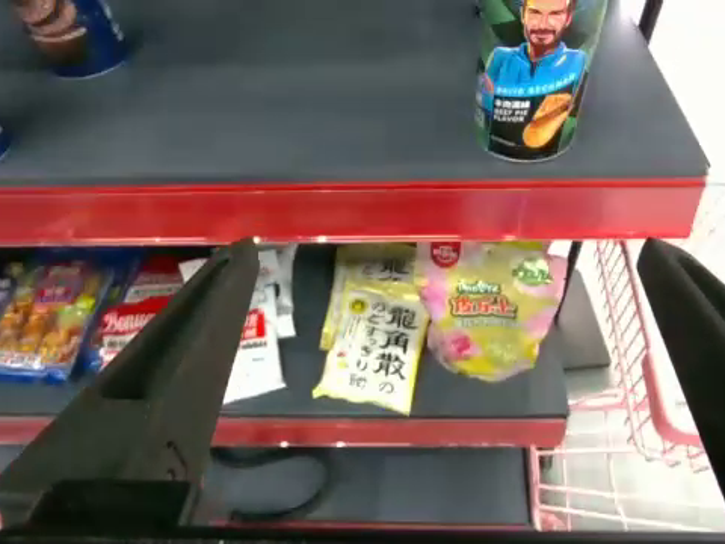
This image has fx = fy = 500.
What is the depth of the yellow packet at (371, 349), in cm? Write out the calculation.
True size ≈ 18.0 cm
Endpoints: (361, 403), (384, 284)
Size in pixels = √((384 − 361)² + (403 − 284)²) = 121 px
Depth = focal length × true size ÷ size in pixels = 500 × 18.0 ÷ 121 = 74.4 cm
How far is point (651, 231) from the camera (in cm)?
32.4
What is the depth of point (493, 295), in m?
0.580
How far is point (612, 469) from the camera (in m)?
0.988
